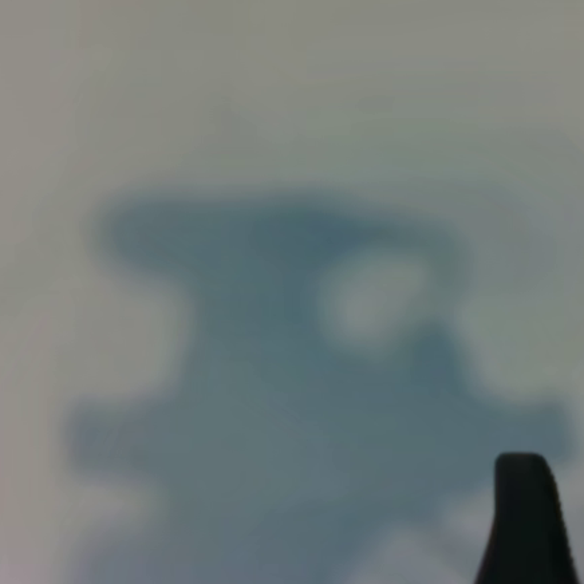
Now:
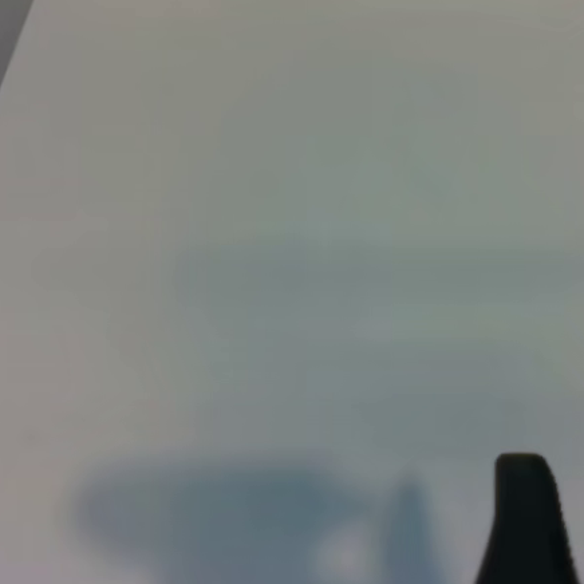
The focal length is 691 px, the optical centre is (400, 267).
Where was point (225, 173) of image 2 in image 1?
[176, 25]
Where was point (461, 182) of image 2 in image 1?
[469, 31]
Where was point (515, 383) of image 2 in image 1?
[529, 287]
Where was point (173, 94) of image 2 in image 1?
out of view
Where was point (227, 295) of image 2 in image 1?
[191, 186]
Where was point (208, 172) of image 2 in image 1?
[154, 24]
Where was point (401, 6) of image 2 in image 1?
out of view
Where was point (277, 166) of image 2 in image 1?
[240, 14]
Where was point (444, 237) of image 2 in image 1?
[447, 106]
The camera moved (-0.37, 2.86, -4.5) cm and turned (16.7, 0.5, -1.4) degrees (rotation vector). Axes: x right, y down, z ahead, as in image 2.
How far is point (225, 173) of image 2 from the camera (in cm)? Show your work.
Same point in image 1: (176, 25)
Lens distortion: small
With the camera's turn undone = (176, 25) rotated by (-16.7, -0.5, 1.4) degrees = (185, 230)
Shift in y = 230 - 173 = 57 px
Pixels from centre = 230 - 267 = -37 px
Depth = (focal length * move down - pixels from centre * move ahead) / shift = (691 * 2.86 - (-37) * (-4.5)) / 57 = (1976.26 - 166.5) / 57 = 1809.76 / 57 = 31.8 cm
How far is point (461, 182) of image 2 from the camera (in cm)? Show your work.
Same point in image 1: (469, 31)
Lens distortion: small
With the camera's turn undone = (469, 31) rotated by (-16.7, -0.5, 1.4) degrees = (462, 243)
Shift in y = 243 - 182 = 61 px
Pixels from centre = 243 - 267 = -24 px
Depth = (focal length * move down - pixels from centre * move ahead) / shift = (691 * 2.86 - (-24) * (-4.5)) / 61 = (1976.26 - 108) / 61 = 1868.26 / 61 = 30.6 cm
